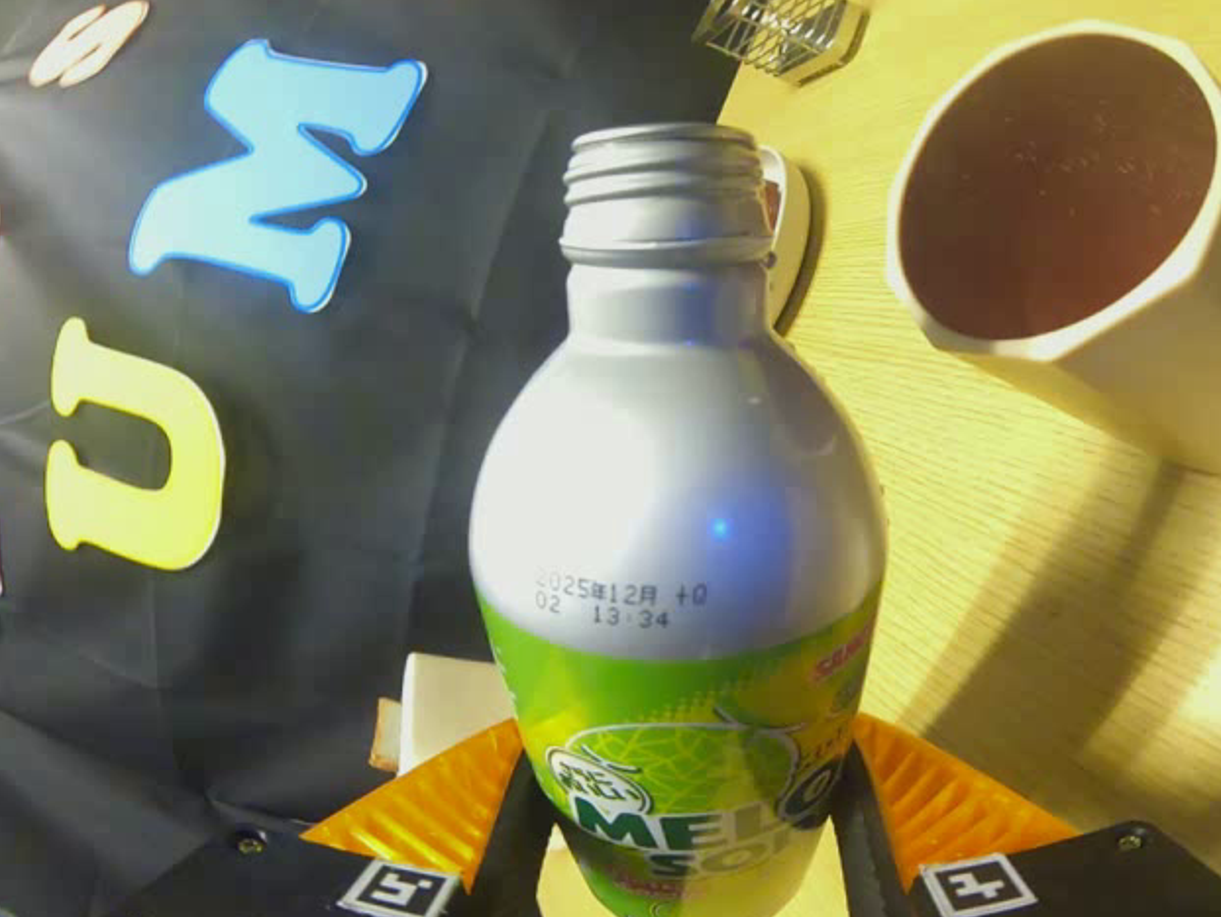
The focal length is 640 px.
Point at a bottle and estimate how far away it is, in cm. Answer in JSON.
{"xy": [680, 515], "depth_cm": 7.5}
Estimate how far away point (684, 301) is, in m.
0.08
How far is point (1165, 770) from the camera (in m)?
0.12
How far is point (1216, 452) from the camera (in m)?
0.12
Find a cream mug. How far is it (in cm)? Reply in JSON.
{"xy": [1108, 240], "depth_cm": 13.4}
